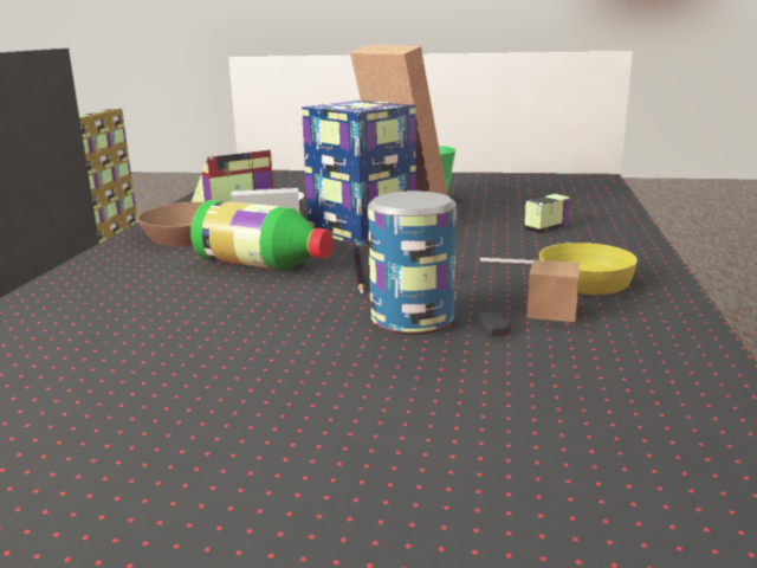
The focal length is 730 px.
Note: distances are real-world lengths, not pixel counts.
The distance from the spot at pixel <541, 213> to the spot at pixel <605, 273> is 22.1 centimeters.
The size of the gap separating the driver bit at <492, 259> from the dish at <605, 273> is 1.3 centimeters.
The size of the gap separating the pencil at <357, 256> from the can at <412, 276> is 4.0 centimeters.
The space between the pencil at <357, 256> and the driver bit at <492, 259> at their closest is 13.0 centimeters.
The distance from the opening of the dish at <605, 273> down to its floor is 2.1 centimeters.
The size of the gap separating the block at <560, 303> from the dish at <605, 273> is 2.7 centimeters.
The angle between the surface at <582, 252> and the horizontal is 80 deg.
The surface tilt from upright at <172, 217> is 30 deg.
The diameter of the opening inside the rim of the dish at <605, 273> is 9.2 centimeters.
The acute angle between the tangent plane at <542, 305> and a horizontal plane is 90 deg.
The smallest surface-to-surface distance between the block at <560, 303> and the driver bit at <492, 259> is 11.0 centimeters.
